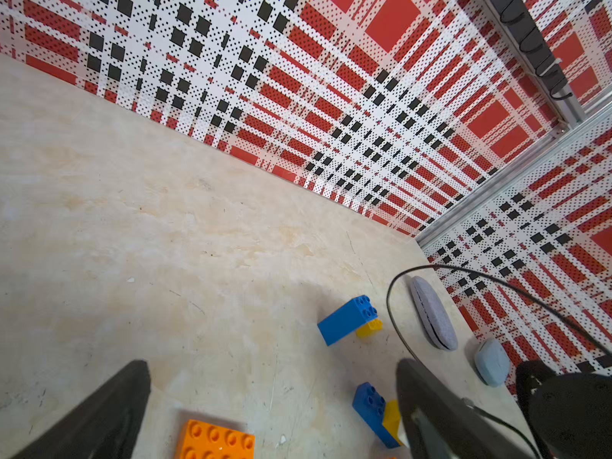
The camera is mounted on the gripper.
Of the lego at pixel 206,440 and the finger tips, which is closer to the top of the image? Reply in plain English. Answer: The finger tips are closer to the top edge than the lego at pixel 206,440.
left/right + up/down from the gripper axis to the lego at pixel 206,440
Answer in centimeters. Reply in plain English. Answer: It's 5cm to the left and 15cm down.
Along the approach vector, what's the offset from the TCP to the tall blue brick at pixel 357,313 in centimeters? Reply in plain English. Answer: That'd be 19cm.
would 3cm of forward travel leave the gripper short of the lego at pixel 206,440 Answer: Yes.
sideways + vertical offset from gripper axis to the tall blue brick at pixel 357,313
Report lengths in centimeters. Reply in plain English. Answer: Move 11cm to the right and 16cm down.
